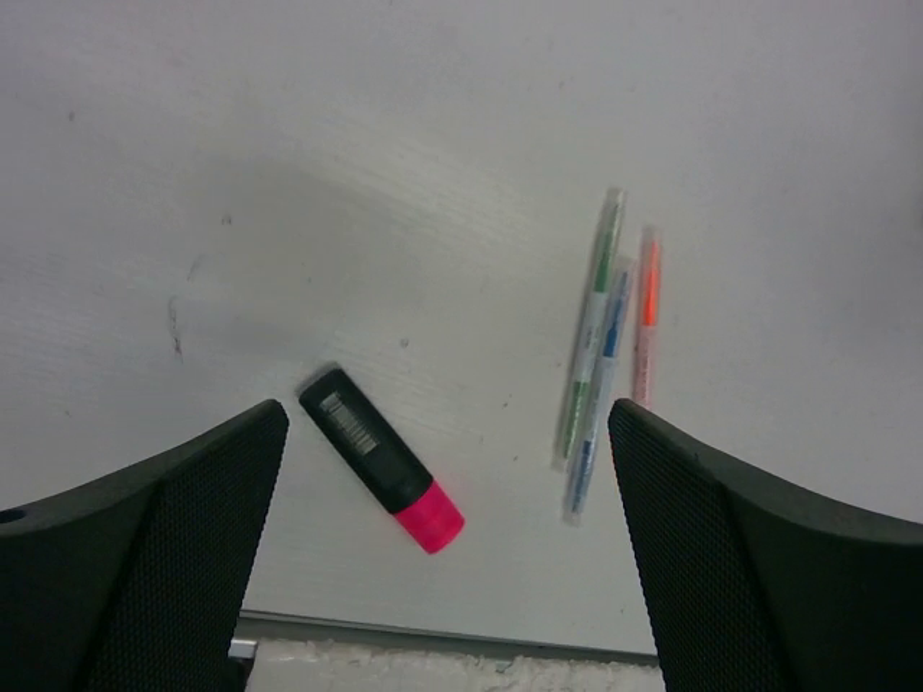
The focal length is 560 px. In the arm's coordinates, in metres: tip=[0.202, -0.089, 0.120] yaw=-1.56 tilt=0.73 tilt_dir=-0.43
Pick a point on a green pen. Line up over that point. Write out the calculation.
Green pen: pixel (613, 208)
Going straight down, the gripper lands at: (356, 357)
Offset right in the image: about 0.133 m
Offset up in the image: about 0.069 m
Image right, in the arm's axes = (cos(yaw), sin(yaw)) = (cos(-1.56), sin(-1.56)) = (0.011, -1.000)
Image up, in the arm's axes = (-sin(yaw), cos(yaw)) = (1.000, 0.011)
Move = offset right * image right + offset up * image up = 0.133 * (0.011, -1.000) + 0.069 * (1.000, 0.011) = (0.070, -0.132) m
New position = tip + move = (0.202, -0.089) + (0.070, -0.132) = (0.272, -0.221) m
Length of the move = sqrt(0.070^2 + (-0.132)^2) = 0.149 m
Already lined up (within 0.02 m)? 0.149 >= 0.02, so no
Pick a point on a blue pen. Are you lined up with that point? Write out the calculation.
Blue pen: pixel (581, 467)
Going straight down, the gripper lands at: (356, 357)
Offset right in the image: about 0.123 m
Offset up in the image: about -0.072 m
Image right, in the arm's axes = (cos(yaw), sin(yaw)) = (cos(-1.56), sin(-1.56)) = (0.011, -1.000)
Image up, in the arm's axes = (-sin(yaw), cos(yaw)) = (1.000, 0.011)
Move = offset right * image right + offset up * image up = 0.123 * (0.011, -1.000) + (-0.072) * (1.000, 0.011) = (-0.071, -0.124) m
New position = tip + move = (0.202, -0.089) + (-0.071, -0.124) = (0.131, -0.213) m
Length of the move = sqrt((-0.071)^2 + (-0.124)^2) = 0.143 m
Lined up (within 0.02 m)? 0.143 >= 0.02, so no
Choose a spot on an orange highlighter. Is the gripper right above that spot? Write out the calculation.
Orange highlighter: pixel (652, 245)
Going straight down, the gripper lands at: (356, 357)
Offset right in the image: about 0.160 m
Offset up in the image: about 0.050 m
Image right, in the arm's axes = (cos(yaw), sin(yaw)) = (cos(-1.56), sin(-1.56)) = (0.011, -1.000)
Image up, in the arm's axes = (-sin(yaw), cos(yaw)) = (1.000, 0.011)
Move = offset right * image right + offset up * image up = 0.160 * (0.011, -1.000) + 0.050 * (1.000, 0.011) = (0.052, -0.159) m
New position = tip + move = (0.202, -0.089) + (0.052, -0.159) = (0.254, -0.248) m
Length of the move = sqrt(0.052^2 + (-0.159)^2) = 0.167 m
Lined up (within 0.02 m)? 0.167 >= 0.02, so no
